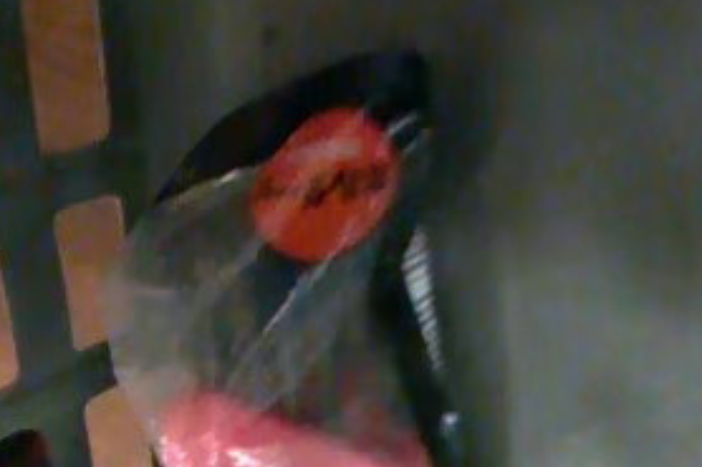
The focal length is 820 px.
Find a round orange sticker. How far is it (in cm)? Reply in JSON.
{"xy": [324, 190], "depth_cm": 10.8}
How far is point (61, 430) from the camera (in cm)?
14.4
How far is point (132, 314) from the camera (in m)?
0.12
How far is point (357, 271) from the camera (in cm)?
12.0
